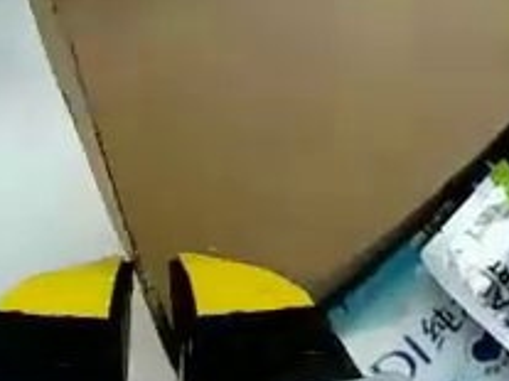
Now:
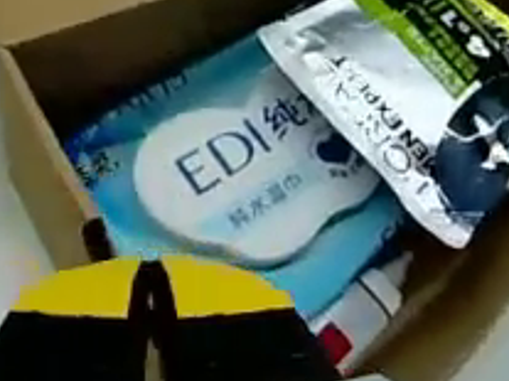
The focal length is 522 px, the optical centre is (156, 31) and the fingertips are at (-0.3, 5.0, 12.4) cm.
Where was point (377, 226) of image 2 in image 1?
out of view
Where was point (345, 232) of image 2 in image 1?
out of view
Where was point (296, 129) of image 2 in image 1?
[452, 335]
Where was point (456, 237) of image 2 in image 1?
out of view
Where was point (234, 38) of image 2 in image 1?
[390, 252]
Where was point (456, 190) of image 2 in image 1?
out of view
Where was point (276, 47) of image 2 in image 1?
[431, 258]
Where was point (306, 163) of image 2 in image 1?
[463, 367]
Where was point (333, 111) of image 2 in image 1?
[482, 311]
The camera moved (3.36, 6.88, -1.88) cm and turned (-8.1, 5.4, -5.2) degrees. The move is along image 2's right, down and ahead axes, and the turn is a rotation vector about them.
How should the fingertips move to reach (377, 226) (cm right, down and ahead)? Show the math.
Same point in image 1: out of view, so can't triangulate
Estimated depth ≈ 17.9 cm
Right of the camera ≈ 8.5 cm
Down from the camera ≈ 7.6 cm
Offset = (right, down, depth) - fingertips = (8.5, 7.6, 17.9) - (-0.3, 5.0, 12.4) = (8.8, 2.6, 5.5) cm
Between the fingers? no
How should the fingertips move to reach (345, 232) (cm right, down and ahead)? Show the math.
Same point in image 1: out of view, so can't triangulate
Estimated depth ≈ 17.6 cm
Right of the camera ≈ 7.1 cm
Down from the camera ≈ 7.5 cm
Offset = (right, down, depth) - fingertips = (7.1, 7.5, 17.6) - (-0.3, 5.0, 12.4) = (7.4, 2.5, 5.2) cm
Between the fingers? no
